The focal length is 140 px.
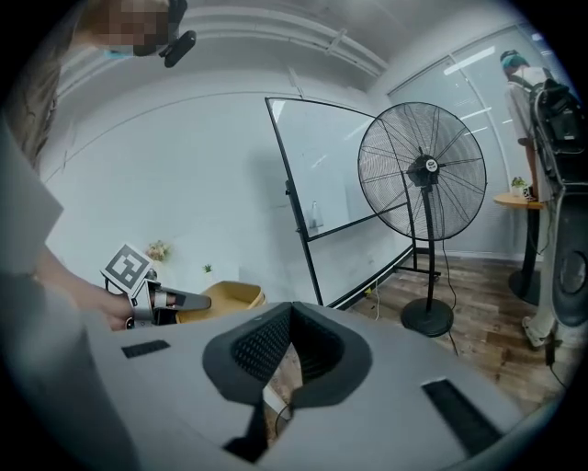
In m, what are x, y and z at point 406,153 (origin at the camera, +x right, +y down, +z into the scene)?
(0.650, -0.452, 0.598)

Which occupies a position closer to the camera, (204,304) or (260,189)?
(204,304)

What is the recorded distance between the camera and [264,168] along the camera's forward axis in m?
0.954

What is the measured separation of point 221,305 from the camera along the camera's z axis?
0.242m

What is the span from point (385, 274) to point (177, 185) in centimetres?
213.5

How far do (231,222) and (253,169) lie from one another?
15.94 inches

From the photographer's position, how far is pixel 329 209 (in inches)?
30.32

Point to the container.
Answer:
[226, 297]

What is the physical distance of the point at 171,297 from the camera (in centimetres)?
17.2

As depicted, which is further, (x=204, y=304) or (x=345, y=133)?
(x=345, y=133)

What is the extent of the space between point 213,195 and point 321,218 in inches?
27.56

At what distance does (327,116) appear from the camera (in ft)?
2.651

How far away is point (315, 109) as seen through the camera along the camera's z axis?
2.540 feet

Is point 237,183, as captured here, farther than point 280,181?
No

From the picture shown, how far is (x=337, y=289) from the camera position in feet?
3.772

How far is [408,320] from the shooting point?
749mm

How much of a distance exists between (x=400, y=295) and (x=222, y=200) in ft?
5.670

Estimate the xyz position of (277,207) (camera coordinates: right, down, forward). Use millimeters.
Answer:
(-107, -178, 984)
